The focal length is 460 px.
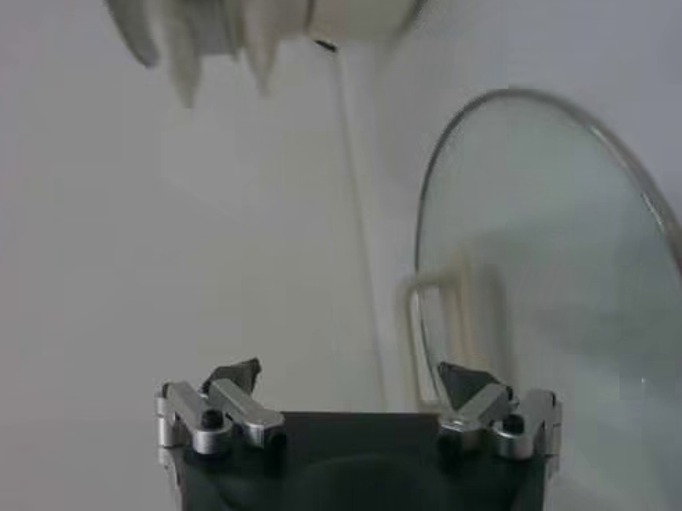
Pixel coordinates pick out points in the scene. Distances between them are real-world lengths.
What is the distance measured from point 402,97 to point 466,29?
124 millimetres

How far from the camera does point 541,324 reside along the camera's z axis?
26.3cm

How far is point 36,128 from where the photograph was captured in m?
0.596

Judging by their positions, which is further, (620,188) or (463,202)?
(463,202)

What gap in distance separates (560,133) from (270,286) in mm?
465

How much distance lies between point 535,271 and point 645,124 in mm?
102

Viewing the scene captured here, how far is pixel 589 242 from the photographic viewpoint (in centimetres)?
21.7

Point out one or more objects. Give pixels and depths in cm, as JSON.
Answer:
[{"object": "cover", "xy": [566, 279], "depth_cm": 23.7}]

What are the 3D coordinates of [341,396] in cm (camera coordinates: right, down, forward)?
(0.0, 19.6, 63.7)

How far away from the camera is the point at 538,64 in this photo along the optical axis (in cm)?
23.4

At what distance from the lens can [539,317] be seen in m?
0.264

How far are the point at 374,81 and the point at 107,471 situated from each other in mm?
592

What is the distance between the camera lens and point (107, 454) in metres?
0.593

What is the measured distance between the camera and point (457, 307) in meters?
0.369

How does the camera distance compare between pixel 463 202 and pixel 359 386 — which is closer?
pixel 463 202

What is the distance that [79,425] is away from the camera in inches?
23.21

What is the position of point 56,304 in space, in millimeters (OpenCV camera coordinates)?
(-375, 65, 591)

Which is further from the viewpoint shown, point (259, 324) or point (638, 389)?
point (259, 324)
